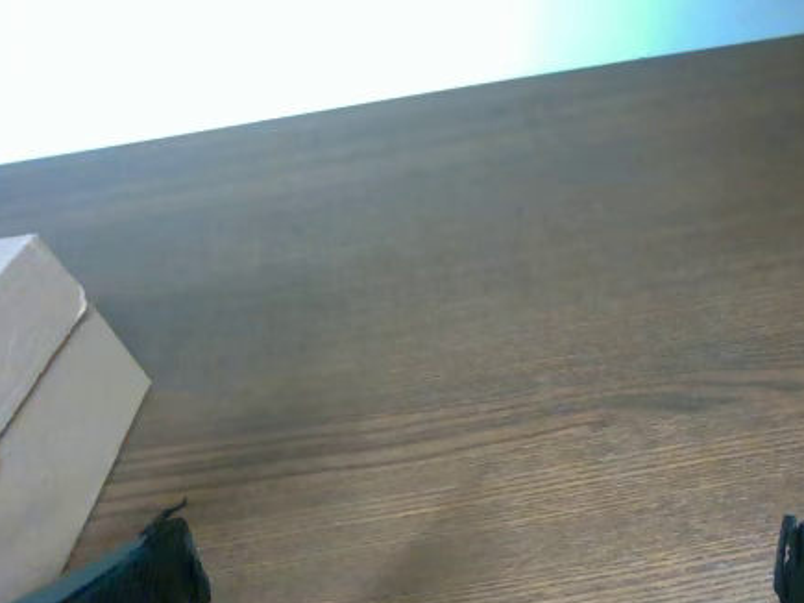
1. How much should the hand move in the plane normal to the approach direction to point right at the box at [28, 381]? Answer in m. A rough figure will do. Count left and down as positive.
0.19, 0.05
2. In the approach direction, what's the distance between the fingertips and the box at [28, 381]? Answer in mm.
139
